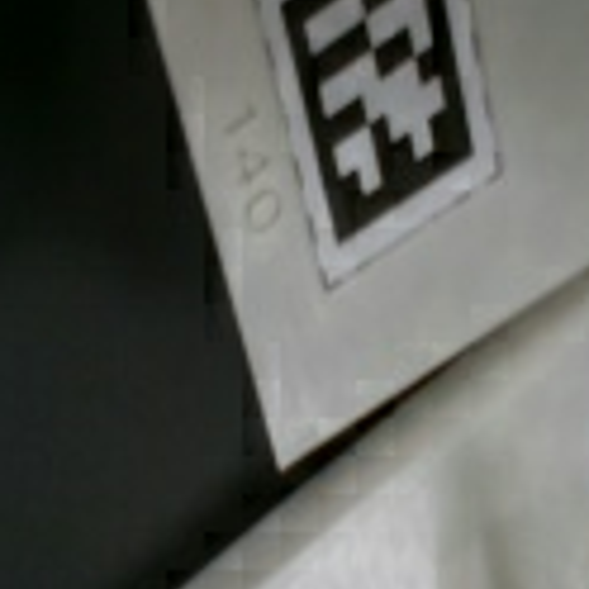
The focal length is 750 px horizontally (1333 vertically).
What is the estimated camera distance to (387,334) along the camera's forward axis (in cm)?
10.5

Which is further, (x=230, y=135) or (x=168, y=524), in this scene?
(x=168, y=524)

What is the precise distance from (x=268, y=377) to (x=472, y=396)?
3.0 centimetres

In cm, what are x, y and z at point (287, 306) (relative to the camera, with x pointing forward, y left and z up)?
(10.5, 0.1, -0.1)

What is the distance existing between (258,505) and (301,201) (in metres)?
0.036

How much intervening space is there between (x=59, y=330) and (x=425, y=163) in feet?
0.198

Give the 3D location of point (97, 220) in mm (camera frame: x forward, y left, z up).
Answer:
(119, 30, 6)

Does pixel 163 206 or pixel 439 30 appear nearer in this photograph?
pixel 439 30

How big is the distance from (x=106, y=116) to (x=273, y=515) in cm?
4.3

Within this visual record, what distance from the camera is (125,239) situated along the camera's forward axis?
0.119 m

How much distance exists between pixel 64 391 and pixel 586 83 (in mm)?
84

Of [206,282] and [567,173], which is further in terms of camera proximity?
[206,282]

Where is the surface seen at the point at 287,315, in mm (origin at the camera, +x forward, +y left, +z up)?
(105, 1, -2)

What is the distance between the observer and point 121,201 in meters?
0.118

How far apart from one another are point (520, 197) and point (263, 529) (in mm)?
51

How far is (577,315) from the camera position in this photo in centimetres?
10.3

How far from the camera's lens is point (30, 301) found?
0.122 metres

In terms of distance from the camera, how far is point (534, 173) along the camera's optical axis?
3.91 inches

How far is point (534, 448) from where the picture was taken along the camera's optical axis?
0.350 feet

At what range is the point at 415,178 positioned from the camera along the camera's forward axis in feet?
0.331

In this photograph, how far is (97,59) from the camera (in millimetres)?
114
